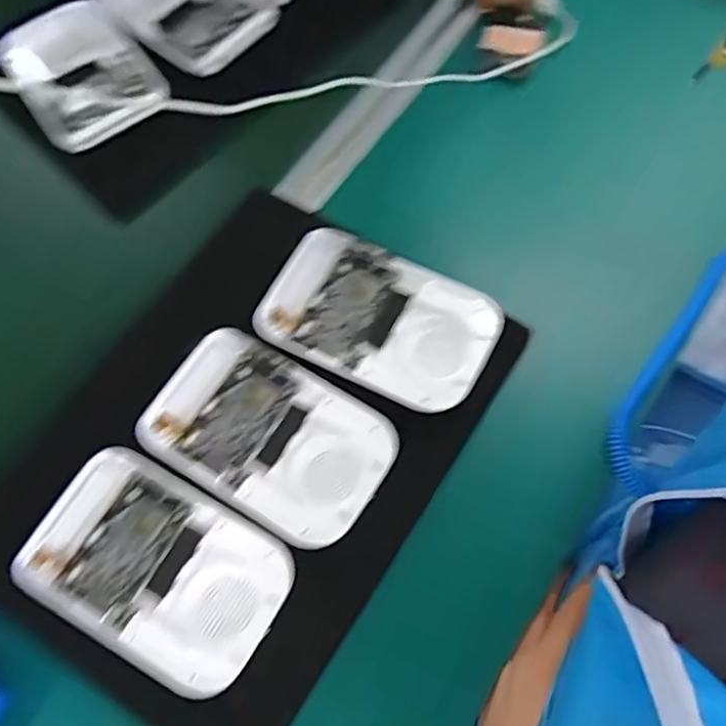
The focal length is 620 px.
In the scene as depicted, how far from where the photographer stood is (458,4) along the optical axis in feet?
1.934

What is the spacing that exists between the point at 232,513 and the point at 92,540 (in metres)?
0.092

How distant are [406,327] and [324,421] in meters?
0.091

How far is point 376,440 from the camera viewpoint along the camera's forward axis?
40.2 centimetres

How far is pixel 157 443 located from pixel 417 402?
0.174 meters

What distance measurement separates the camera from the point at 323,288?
1.508ft

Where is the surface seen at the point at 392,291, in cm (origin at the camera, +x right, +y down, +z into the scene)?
(2.2, -5.0, 45.5)

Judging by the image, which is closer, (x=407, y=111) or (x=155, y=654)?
(x=155, y=654)

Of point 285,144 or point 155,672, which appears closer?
point 155,672

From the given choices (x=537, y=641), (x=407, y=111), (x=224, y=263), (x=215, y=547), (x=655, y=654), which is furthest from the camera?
(x=224, y=263)

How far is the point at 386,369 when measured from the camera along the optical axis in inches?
16.88

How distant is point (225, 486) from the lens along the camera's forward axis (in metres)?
0.400

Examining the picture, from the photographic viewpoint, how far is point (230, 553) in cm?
38.4

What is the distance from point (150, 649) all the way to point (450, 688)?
199 mm

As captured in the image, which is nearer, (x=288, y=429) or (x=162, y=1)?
(x=288, y=429)

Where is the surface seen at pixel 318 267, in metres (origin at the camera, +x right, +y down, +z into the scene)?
(-0.032, -0.069, 0.469)

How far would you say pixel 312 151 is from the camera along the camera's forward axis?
0.657 meters

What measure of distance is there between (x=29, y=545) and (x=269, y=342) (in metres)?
0.197

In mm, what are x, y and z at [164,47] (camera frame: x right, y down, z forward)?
(-171, -270, 570)

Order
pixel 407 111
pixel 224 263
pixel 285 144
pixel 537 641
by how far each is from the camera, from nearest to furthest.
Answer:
pixel 537 641 → pixel 407 111 → pixel 285 144 → pixel 224 263

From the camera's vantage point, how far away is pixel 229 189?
69.4 centimetres

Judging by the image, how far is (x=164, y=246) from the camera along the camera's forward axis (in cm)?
72.5

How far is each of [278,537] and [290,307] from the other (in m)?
0.170
